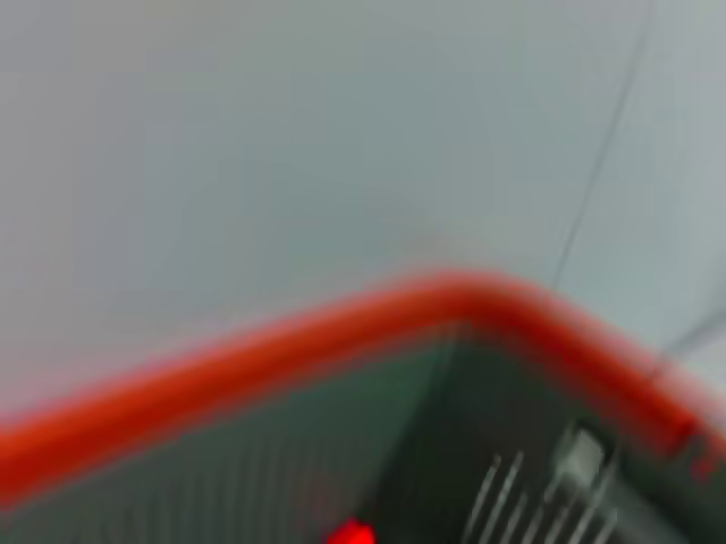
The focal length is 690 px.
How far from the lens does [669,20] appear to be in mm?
342

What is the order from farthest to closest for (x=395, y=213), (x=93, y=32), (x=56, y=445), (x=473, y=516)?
1. (x=473, y=516)
2. (x=395, y=213)
3. (x=56, y=445)
4. (x=93, y=32)

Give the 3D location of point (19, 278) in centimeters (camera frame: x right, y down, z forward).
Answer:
(-9.9, 0.0, 20.5)

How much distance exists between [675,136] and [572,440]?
205 millimetres

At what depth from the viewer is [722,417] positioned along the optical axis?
27.8 centimetres

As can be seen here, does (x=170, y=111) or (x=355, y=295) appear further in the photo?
(x=355, y=295)

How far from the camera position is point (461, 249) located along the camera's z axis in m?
0.337

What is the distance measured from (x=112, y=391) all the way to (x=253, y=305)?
0.196 feet

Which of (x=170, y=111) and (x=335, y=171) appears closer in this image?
(x=170, y=111)

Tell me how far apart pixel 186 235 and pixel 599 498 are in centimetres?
22.5

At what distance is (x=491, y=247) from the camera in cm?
35.3

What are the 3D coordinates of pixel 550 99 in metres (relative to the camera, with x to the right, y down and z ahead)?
(0.088, -0.081, 0.316)

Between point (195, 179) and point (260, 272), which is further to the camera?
point (260, 272)

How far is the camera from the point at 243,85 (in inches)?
8.45

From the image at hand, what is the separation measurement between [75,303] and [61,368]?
2.6cm

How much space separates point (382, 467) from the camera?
0.365 meters

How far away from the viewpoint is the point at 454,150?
29.4 centimetres

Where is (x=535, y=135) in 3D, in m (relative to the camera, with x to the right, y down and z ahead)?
(0.084, -0.066, 0.324)

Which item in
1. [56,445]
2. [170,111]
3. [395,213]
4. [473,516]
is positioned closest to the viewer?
[170,111]

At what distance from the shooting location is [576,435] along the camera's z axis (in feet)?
1.053

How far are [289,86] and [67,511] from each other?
6.61 inches

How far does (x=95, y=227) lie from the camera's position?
211 mm

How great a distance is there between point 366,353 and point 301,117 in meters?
0.119
